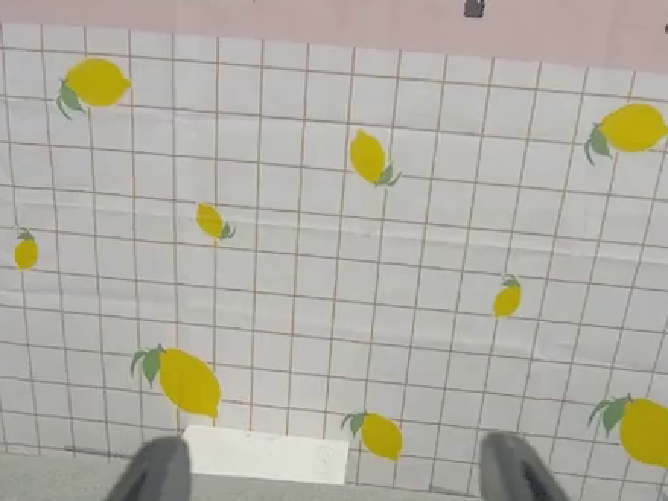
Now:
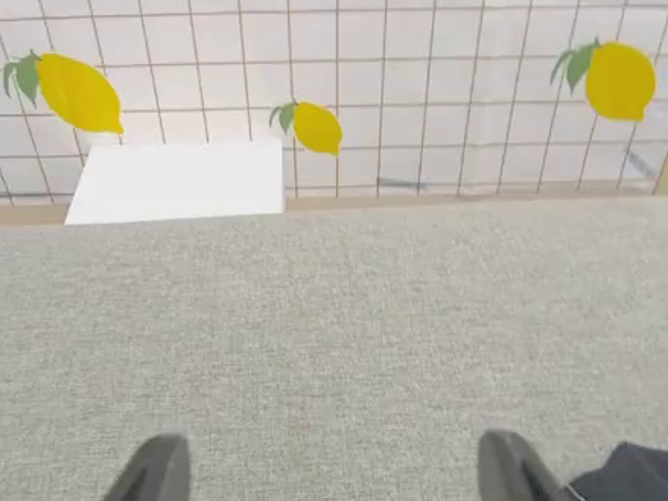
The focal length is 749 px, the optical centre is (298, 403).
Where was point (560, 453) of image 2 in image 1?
out of view
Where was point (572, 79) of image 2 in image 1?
[608, 425]
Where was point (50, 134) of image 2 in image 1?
[157, 410]
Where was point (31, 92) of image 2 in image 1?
[151, 375]
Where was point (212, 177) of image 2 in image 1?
[286, 463]
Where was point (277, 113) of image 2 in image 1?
[349, 419]
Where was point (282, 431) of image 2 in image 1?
out of view
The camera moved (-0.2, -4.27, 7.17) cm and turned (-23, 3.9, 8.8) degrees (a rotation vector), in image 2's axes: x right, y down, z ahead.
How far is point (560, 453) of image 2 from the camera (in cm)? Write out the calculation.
Same point in image 1: out of view, so can't triangulate
Estimated depth: about 25.4 cm
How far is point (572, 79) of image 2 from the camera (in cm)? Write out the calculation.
Same point in image 1: (608, 425)
Lens distortion: small
Without the rotation = (608, 425) rotated by (23, -3.9, -8.8) degrees = (548, 67)
Shift in x = 548 - 572 = -24 px
Pixels from centre = 548 - 298 = 250 px
Depth = (focal length * move right - pixels from centre * move ahead) / shift = (749 * (-0.2) - 250 * 7.17) / (-24) = (-149.8 - 1792.5) / (-24) = -1942.3 / (-24) = 80.9 cm
